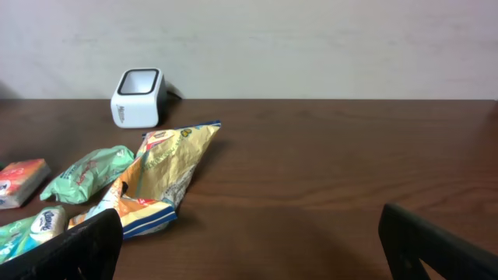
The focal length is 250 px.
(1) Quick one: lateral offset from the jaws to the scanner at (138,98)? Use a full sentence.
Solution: I need to move sideways to line up with the scanner at (138,98), and the move is 8.2 inches to the left.
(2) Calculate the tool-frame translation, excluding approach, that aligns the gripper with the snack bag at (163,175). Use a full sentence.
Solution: Aligning the claw with the snack bag at (163,175) in the gripper's frame takes 4.1 inches to the left and 4.0 inches down.
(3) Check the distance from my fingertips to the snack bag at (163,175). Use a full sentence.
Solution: The snack bag at (163,175) sits 9.5 inches from the gripper's fingertips.
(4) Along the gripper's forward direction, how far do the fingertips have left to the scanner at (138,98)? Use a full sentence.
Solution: In the pointing direction, the distance still to close between the jaws and the scanner at (138,98) is 15.5 inches.
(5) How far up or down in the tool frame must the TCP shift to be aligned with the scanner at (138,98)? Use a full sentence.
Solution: The up/down move of the end effector in its own frame that lines it up with the scanner at (138,98) is 2.3 inches down.
